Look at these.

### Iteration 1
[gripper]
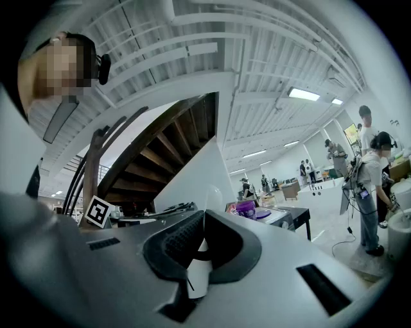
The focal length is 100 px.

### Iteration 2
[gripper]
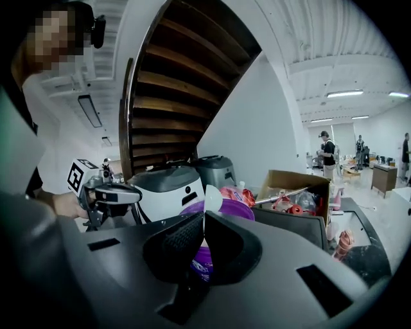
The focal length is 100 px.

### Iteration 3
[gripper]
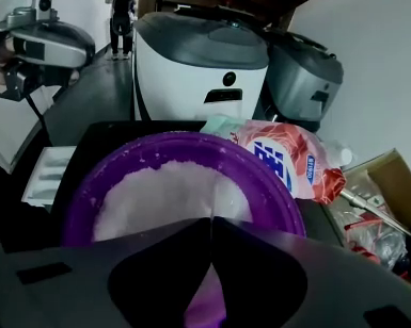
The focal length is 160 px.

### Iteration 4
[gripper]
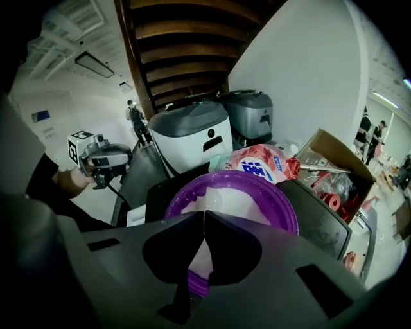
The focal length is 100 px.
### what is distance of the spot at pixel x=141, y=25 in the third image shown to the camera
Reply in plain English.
It's about 44 centimeters away.


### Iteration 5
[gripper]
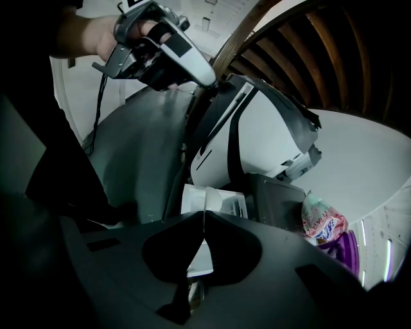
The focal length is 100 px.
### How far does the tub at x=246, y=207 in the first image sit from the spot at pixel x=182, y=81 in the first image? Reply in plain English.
Around 142 centimeters, point to point.

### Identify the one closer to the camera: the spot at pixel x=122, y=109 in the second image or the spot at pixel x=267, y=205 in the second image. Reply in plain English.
The spot at pixel x=267, y=205 in the second image, by the look of it.

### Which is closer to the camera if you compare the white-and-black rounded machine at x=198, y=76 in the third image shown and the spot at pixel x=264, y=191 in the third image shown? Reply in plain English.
I'd say the spot at pixel x=264, y=191 in the third image shown.

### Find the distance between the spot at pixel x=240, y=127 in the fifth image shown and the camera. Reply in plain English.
It's roughly 44 centimeters from the lens.

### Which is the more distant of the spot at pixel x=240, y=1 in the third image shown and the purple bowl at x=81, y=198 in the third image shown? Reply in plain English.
That would be the spot at pixel x=240, y=1 in the third image shown.

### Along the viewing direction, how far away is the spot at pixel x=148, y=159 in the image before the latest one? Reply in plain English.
Roughly 237 centimeters from the viewpoint.

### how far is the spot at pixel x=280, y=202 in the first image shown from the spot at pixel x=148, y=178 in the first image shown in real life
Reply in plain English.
roughly 536 centimeters

